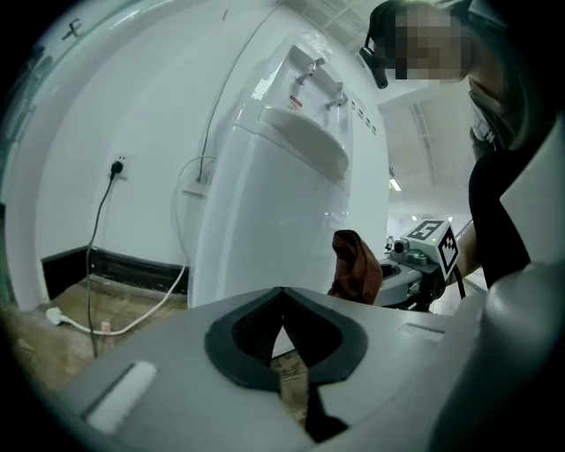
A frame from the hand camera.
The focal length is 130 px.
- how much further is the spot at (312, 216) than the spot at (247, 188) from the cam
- 0.070 meters
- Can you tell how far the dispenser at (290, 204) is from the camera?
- 0.203 meters
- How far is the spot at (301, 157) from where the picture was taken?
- 0.209 meters
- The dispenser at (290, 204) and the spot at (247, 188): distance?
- 0.071 meters
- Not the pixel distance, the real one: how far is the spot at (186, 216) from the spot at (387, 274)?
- 0.527 meters
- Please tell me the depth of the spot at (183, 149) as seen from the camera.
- 0.351 meters
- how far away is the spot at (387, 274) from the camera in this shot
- 0.170 meters
